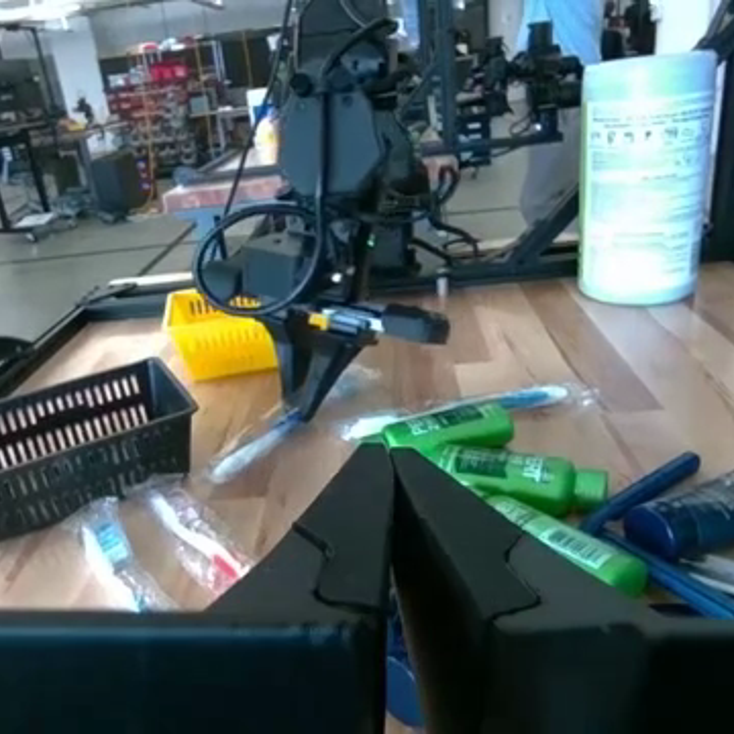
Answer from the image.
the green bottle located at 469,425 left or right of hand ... right
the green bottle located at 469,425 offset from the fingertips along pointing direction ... 0.282 m
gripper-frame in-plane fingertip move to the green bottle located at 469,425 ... right by 0.079 m and down by 0.116 m
